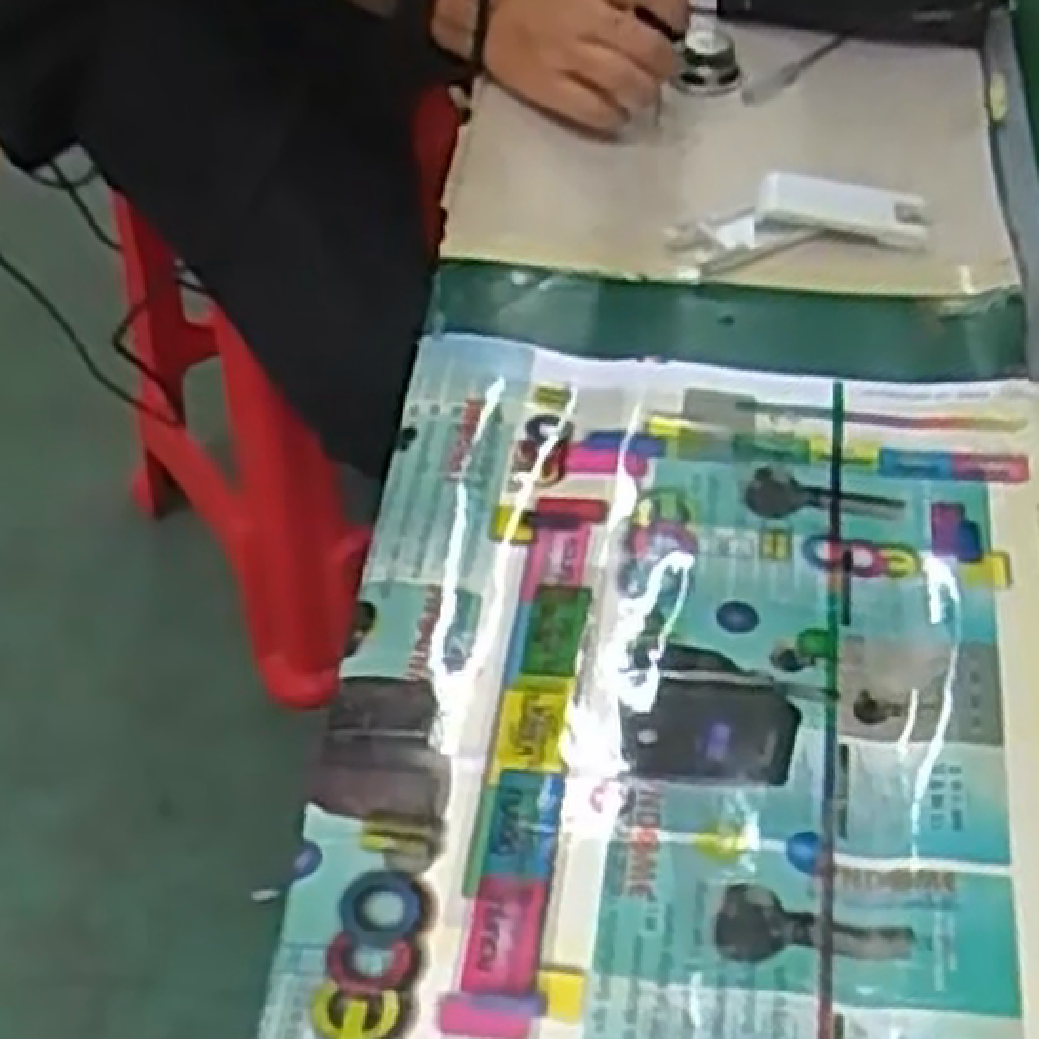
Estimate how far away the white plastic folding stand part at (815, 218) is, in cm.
88.1
